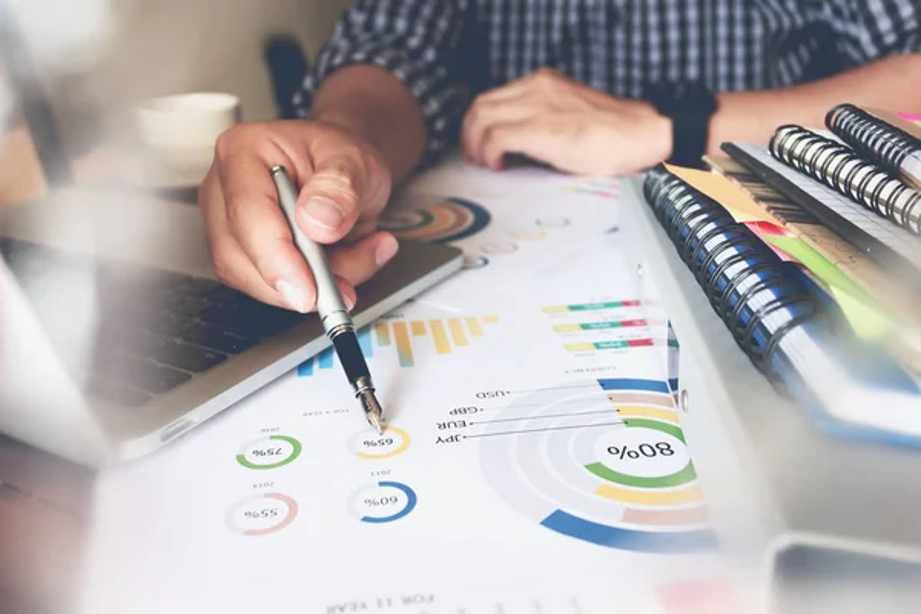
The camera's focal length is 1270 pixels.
* **range to the surface at x=226, y=518:** 0.484 meters
* **camera-to-silver pen barrel at x=330, y=304 distance:** 0.576 meters
* **Distance (the sticky note at x=723, y=194, the green sticky note at x=840, y=289):** 0.111 meters
* **the surface at x=556, y=389 observed depth:** 0.557 meters
